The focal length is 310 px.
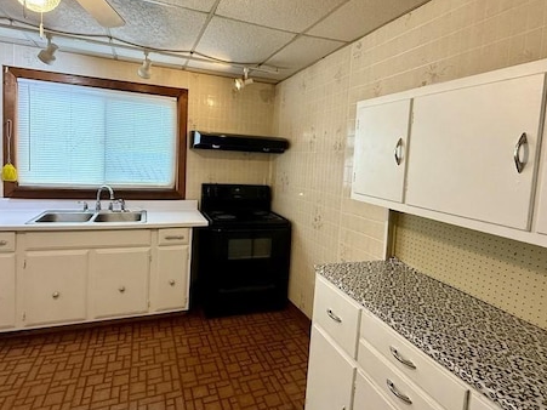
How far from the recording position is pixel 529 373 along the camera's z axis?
0.93 meters

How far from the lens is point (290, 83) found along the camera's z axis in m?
3.07

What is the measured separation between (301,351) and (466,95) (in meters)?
2.11

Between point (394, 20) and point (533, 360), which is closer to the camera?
point (533, 360)

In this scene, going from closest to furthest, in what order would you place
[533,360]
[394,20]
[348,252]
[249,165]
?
[533,360] < [394,20] < [348,252] < [249,165]

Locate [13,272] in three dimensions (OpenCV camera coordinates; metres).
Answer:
(-1.89, 0.48, 2.24)

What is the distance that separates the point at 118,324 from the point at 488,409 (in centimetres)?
266

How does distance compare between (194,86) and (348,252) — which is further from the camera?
(194,86)

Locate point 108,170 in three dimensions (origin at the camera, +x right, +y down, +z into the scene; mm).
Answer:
(-1612, -351, 2947)

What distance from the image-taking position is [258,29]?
199 centimetres

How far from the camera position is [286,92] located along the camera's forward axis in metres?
3.15

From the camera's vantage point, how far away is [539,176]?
0.93 meters

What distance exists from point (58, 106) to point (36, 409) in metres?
2.32

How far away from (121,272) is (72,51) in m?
1.98

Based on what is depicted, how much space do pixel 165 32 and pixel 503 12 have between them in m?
1.97

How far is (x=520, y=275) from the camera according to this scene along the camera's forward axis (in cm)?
123

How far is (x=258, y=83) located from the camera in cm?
330

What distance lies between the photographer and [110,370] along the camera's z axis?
2133 millimetres

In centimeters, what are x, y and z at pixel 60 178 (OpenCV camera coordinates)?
(-198, -25, 279)

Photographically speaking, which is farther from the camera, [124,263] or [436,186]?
[124,263]

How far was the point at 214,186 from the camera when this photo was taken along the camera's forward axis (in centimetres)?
323

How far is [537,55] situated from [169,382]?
8.37 feet

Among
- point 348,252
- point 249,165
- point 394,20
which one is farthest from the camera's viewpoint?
point 249,165
